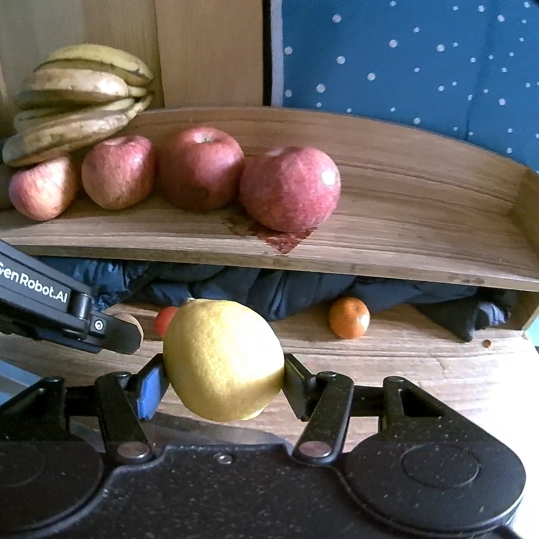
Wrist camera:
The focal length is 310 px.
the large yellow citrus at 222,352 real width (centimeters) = 5.0
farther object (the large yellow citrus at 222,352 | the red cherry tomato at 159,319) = red cherry tomato
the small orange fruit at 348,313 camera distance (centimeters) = 21.7
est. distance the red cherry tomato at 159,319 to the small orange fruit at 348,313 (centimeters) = 14.1
